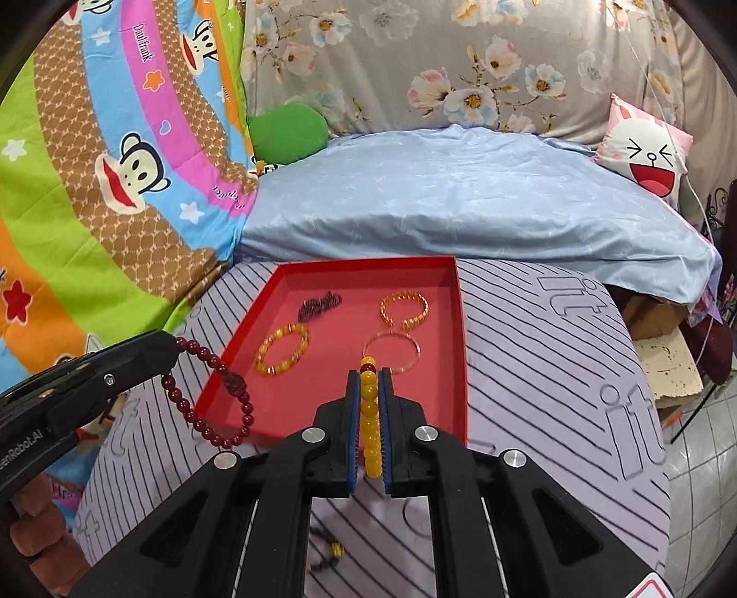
Say which is nearer to the lens: the spot at (181, 290) or the spot at (175, 445).
[1] the spot at (181, 290)
[2] the spot at (175, 445)
Answer:
[2] the spot at (175, 445)
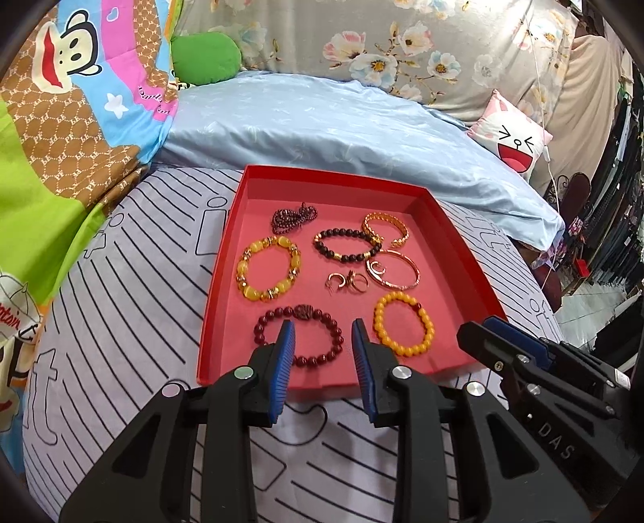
Say which is nearer to the lens: the spot at (245, 144) or the spot at (189, 227).
[1] the spot at (245, 144)
[2] the spot at (189, 227)
Answer:
[2] the spot at (189, 227)
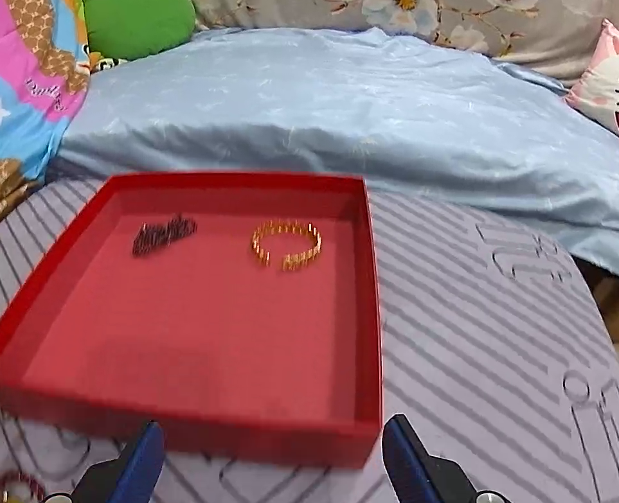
Say which is nearer to the lens: the spot at (511, 205) or the spot at (566, 292).
[1] the spot at (566, 292)
[2] the spot at (511, 205)
Answer:
[1] the spot at (566, 292)
